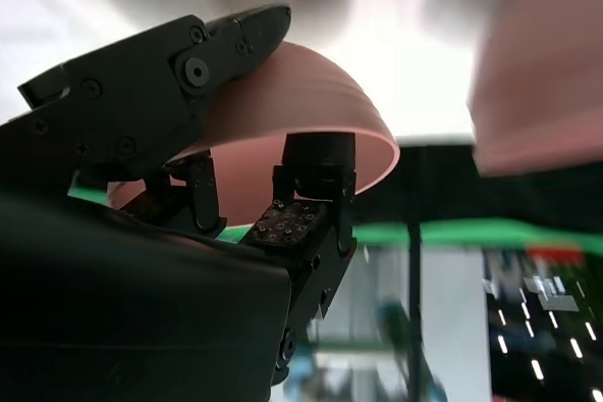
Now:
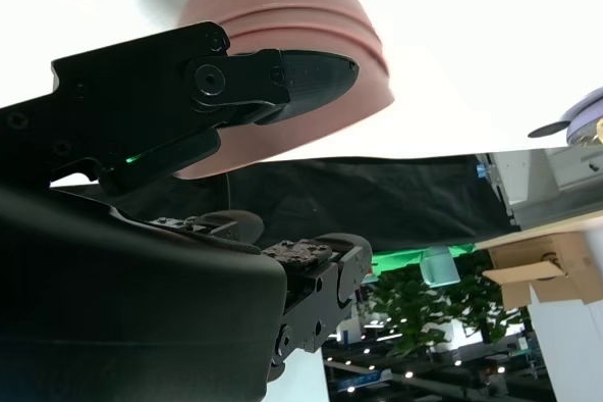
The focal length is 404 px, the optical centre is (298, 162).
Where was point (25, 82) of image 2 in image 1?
hidden
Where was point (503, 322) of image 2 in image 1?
out of view
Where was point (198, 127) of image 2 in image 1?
on the gripper
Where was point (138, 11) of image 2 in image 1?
[419, 2]
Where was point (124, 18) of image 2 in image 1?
[401, 10]
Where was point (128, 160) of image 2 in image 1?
on the gripper
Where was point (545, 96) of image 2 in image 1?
out of view
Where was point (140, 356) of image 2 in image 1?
on the gripper
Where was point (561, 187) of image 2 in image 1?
out of view
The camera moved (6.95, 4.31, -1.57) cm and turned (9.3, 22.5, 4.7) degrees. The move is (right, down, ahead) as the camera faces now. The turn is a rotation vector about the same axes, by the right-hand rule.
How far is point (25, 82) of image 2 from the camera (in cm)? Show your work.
In image 1: hidden, so can't triangulate
Depth by eye ≈ 29.4 cm
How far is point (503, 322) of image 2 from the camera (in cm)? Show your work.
In image 1: out of view, so can't triangulate
Depth by eye ≈ 335.6 cm
